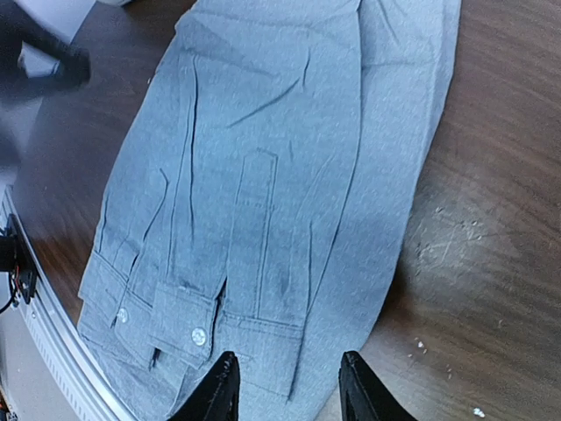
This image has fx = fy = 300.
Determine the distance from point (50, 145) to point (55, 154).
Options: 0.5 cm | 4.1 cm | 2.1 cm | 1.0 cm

4.1 cm

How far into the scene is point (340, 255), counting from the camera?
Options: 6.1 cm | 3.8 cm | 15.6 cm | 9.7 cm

15.6 cm

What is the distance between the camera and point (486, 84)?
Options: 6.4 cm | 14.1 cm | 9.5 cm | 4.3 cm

14.1 cm

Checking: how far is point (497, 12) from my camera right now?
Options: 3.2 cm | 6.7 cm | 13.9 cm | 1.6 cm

13.9 cm

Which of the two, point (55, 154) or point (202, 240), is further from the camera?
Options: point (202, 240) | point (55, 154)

point (55, 154)

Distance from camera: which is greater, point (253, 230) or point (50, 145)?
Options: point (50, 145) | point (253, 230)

point (50, 145)

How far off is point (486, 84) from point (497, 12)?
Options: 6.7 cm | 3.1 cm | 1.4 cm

6.7 cm

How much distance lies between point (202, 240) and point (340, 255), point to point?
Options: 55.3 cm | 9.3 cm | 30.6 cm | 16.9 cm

9.3 cm

